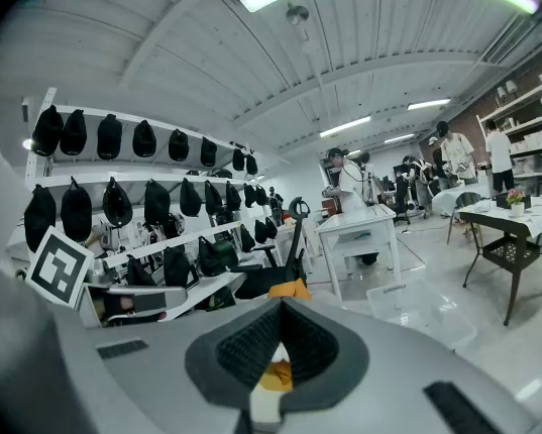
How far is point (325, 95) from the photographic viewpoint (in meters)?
2.343

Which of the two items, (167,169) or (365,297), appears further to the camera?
(167,169)

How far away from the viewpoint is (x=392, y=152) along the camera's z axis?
442.9 centimetres

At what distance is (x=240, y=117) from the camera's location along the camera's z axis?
8.405 ft

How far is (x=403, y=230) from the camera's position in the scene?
2414mm

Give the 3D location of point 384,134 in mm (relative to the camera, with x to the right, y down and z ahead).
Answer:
(3941, -2985, 4210)

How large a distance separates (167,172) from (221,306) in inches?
59.05

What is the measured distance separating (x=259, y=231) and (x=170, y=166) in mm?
1255

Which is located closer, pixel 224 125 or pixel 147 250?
pixel 147 250

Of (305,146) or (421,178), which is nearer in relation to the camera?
(421,178)

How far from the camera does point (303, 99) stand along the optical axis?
241.6 cm

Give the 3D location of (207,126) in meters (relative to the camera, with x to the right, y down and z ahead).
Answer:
(-1.108, -1.549, 2.335)

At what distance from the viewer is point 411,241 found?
6.087ft

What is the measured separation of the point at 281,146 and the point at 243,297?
430.4 centimetres

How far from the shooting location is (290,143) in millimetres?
4298

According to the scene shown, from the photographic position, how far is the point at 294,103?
250.2cm

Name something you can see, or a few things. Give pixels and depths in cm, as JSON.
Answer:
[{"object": "orange pillow", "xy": [288, 291], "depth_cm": 84.0}, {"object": "bin", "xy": [416, 305], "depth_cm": 74.3}]

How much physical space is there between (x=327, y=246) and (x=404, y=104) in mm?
4631
